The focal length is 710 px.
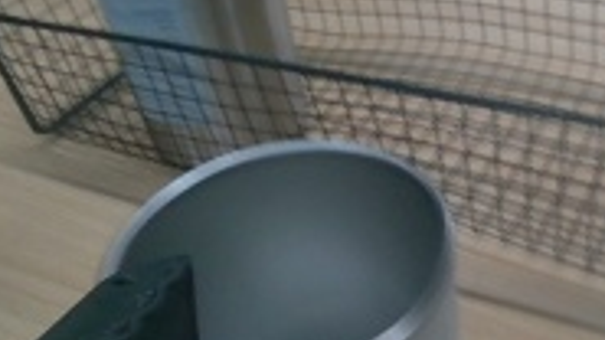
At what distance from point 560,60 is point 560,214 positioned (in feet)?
0.44

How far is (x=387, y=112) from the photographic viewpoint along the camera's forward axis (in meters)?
0.40

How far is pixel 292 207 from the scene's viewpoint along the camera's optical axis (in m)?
0.22

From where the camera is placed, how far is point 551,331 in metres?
0.25

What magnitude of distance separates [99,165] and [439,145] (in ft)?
0.61

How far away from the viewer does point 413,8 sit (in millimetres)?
489

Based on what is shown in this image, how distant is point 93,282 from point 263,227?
0.15 m

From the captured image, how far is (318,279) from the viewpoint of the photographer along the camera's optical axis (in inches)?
9.14

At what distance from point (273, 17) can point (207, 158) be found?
7.8 centimetres

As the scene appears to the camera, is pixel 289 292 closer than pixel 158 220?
No

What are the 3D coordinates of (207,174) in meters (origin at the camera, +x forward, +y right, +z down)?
(0.206, -0.026, 0.002)

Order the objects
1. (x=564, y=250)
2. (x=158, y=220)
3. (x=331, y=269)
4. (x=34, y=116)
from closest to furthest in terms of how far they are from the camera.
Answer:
(x=158, y=220)
(x=331, y=269)
(x=564, y=250)
(x=34, y=116)

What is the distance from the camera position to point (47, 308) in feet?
1.08

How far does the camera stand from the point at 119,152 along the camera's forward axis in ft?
1.38

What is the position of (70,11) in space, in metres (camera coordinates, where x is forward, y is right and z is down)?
(0.598, -0.175, -0.120)

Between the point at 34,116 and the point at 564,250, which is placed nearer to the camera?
the point at 564,250

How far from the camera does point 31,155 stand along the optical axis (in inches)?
17.18

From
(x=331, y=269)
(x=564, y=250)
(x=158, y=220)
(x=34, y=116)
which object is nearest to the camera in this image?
(x=158, y=220)

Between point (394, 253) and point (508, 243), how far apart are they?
100mm

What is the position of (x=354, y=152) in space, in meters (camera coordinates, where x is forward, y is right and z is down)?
(0.201, 0.015, -0.005)

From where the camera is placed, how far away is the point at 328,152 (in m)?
0.21

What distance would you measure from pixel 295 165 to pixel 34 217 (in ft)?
0.73
